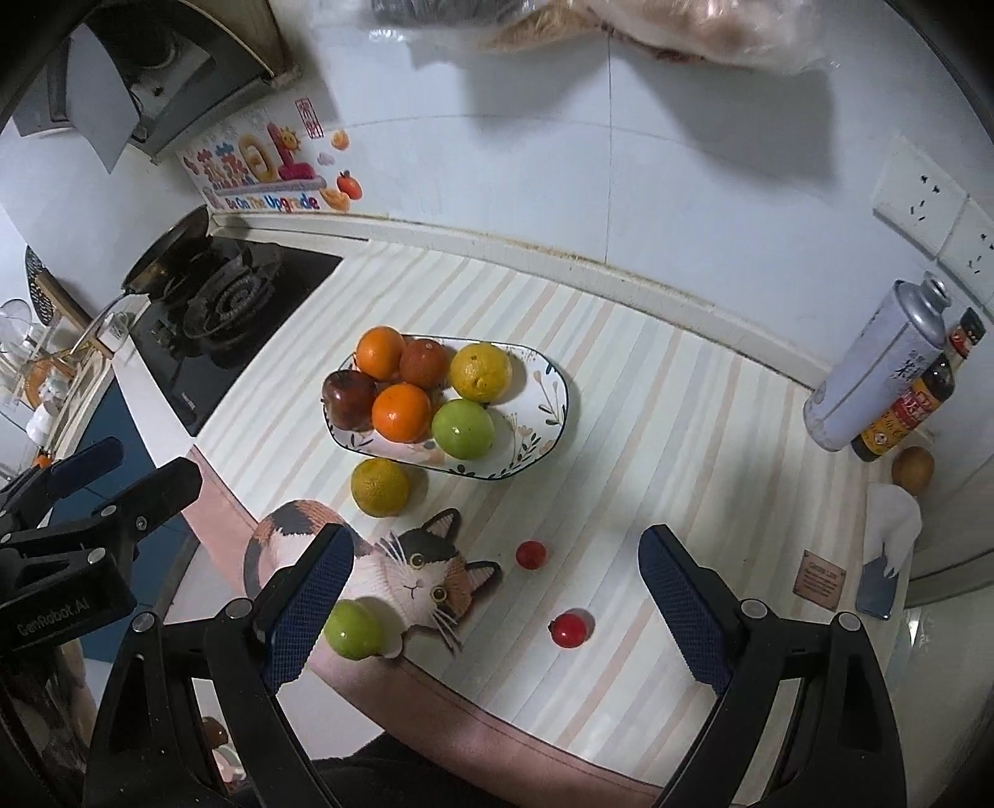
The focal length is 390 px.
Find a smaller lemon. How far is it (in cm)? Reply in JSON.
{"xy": [381, 486], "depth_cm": 34.3}
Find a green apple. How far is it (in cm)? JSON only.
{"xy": [460, 424], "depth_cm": 35.3}
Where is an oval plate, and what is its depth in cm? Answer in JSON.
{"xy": [529, 413], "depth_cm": 40.2}
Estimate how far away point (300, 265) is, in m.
0.628
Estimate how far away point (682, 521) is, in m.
0.334
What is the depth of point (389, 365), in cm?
41.0
